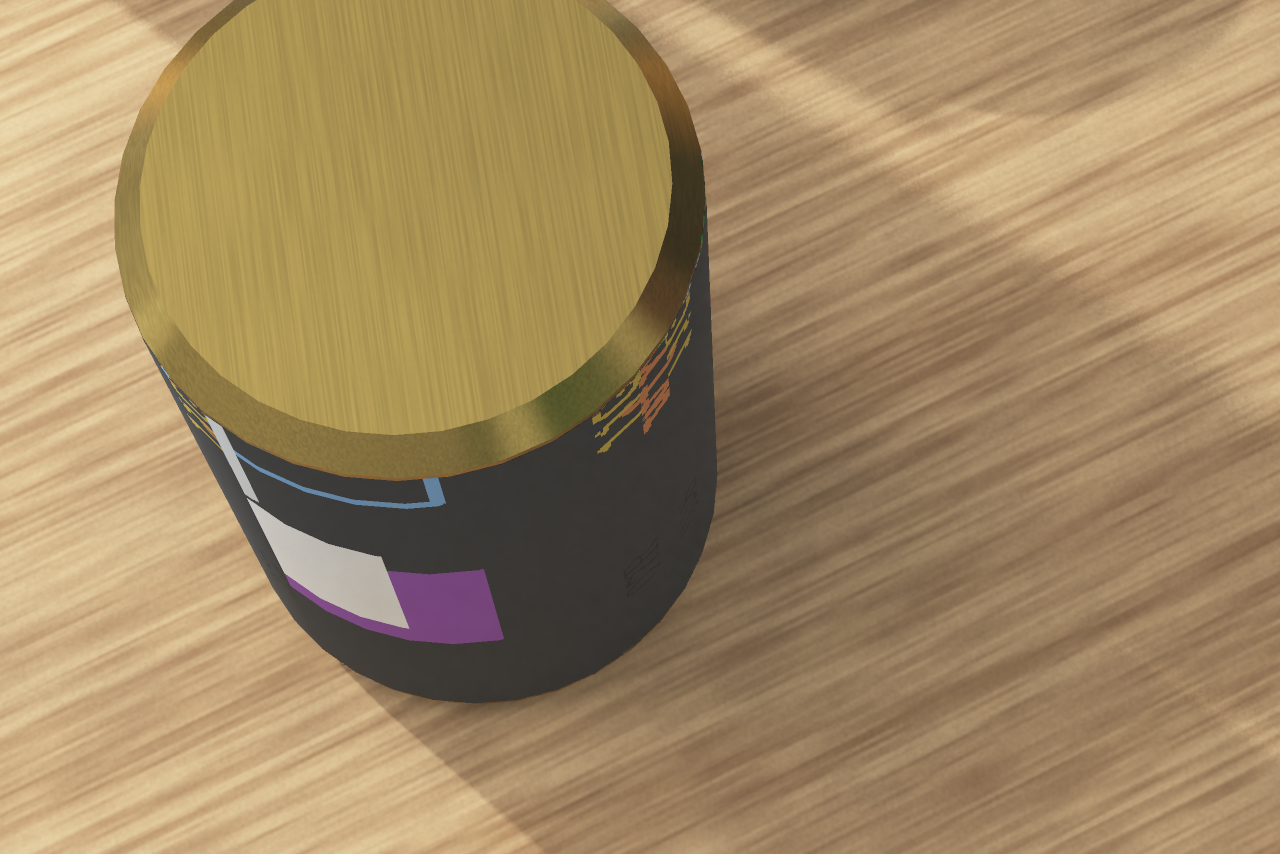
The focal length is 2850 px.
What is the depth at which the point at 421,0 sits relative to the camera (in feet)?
1.18

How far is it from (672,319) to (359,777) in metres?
0.12

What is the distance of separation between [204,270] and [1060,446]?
0.16 meters

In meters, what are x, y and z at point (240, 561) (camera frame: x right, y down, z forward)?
(-0.063, 0.021, 0.451)

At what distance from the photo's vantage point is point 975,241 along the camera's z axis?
1.529 feet

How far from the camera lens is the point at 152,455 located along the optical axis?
18.04 inches

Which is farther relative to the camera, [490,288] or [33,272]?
[33,272]

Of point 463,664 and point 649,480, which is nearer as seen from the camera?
point 649,480

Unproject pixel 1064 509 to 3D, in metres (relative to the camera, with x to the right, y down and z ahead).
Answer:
(0.067, 0.013, 0.449)

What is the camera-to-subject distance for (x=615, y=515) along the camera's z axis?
0.38 m

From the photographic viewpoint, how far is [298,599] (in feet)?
1.36

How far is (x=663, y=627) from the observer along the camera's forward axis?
0.45 metres

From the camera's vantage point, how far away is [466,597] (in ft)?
1.27

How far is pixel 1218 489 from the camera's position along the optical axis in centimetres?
44.9

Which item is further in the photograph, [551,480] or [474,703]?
[474,703]

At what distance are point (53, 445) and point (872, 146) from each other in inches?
5.62

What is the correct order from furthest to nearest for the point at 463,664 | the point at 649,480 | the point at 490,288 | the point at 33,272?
1. the point at 33,272
2. the point at 463,664
3. the point at 649,480
4. the point at 490,288

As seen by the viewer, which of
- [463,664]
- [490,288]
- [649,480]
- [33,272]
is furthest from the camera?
[33,272]

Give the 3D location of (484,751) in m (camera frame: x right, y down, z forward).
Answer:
(-0.024, 0.050, 0.439)

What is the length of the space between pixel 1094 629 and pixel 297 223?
0.511 ft

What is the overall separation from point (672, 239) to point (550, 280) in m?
0.02

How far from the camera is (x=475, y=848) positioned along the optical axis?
1.421 feet

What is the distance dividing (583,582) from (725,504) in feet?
0.20
